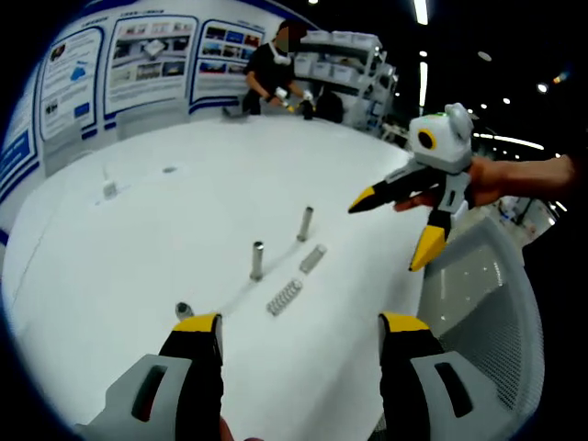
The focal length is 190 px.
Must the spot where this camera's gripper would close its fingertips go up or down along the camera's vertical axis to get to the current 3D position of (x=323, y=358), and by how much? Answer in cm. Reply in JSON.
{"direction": "down", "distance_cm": 8.3}

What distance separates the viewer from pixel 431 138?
0.164 meters

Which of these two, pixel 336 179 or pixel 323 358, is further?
pixel 336 179

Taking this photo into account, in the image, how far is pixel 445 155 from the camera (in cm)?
16.2

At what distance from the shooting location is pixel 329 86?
2.259m

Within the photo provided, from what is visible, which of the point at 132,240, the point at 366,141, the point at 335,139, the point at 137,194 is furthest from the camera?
the point at 366,141

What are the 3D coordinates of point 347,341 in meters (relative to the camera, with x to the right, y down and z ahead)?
(0.058, 0.133, 0.189)

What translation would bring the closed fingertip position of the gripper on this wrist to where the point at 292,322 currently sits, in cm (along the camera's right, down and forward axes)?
(-0.8, 5.0, 8.4)

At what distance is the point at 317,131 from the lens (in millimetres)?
1065

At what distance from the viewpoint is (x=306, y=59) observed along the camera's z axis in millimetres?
1950

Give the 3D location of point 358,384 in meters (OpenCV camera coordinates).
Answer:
(0.065, 0.169, 0.147)

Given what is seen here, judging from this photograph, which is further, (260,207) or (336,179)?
(336,179)

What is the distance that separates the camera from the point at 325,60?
8.744ft

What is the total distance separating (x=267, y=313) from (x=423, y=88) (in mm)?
6892

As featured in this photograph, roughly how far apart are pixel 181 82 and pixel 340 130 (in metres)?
1.748

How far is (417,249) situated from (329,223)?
0.694ft

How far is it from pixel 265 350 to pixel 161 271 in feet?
0.542

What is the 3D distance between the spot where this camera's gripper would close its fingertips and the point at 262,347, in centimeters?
9.4

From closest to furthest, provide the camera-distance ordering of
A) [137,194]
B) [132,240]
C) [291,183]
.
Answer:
[132,240] < [137,194] < [291,183]

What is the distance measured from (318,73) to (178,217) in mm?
2716

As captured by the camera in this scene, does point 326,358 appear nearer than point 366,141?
Yes

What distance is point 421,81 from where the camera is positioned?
3.824 metres

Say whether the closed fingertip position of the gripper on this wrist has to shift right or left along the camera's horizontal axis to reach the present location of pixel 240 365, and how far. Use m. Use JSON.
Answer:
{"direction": "left", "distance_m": 0.059}

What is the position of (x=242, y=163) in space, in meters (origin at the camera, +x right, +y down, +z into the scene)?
(-0.149, -0.165, 0.495)

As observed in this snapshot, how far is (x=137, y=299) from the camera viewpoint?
163mm

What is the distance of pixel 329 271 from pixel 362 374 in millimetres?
150

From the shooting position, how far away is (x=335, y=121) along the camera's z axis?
2170 millimetres
